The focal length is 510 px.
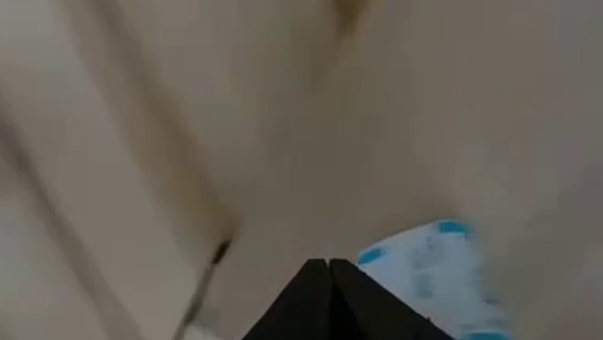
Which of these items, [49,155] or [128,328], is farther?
[128,328]

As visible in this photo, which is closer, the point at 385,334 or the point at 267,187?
the point at 385,334

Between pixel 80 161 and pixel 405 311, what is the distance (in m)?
0.169

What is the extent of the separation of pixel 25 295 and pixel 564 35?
9.71 inches

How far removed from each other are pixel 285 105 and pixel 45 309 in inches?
6.29

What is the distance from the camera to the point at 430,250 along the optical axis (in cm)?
16.0

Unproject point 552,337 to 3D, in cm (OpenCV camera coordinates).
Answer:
(8.1, 5.4, 16.2)

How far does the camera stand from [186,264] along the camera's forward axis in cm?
22.1

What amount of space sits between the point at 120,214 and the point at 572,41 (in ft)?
0.579

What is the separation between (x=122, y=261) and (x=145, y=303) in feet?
0.079

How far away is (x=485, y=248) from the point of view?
159 millimetres

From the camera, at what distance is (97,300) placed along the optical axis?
23.4cm

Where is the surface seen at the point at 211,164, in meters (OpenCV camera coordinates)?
(-0.036, -0.002, 0.201)

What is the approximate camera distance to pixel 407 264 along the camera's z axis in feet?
0.521

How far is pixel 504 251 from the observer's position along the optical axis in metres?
0.156

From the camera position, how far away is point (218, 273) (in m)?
0.221

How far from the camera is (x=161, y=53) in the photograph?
18.6 centimetres

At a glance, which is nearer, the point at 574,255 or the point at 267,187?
the point at 574,255

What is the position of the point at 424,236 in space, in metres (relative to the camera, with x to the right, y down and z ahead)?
(0.039, 0.021, 0.160)

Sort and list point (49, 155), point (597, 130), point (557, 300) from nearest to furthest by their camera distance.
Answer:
point (597, 130) → point (557, 300) → point (49, 155)

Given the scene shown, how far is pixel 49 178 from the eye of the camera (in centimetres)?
21.1

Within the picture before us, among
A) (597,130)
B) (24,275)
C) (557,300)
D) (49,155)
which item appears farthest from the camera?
(24,275)

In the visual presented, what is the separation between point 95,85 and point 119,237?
0.068 meters
